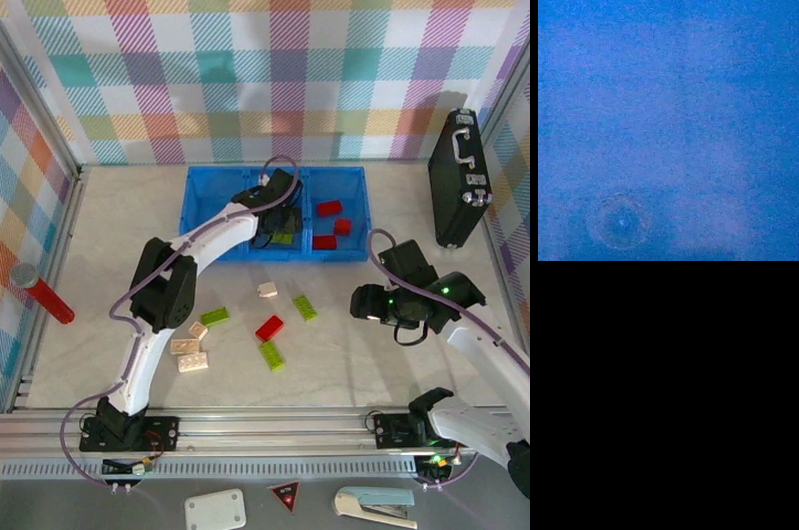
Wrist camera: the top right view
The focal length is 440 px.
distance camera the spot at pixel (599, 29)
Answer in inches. 5.3 in.
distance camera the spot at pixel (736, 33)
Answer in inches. 5.4 in.
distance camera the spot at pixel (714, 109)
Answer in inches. 5.2 in.
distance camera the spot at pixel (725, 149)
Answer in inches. 5.1 in.
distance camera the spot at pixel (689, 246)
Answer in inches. 4.8 in.
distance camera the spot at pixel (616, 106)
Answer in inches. 5.1 in.
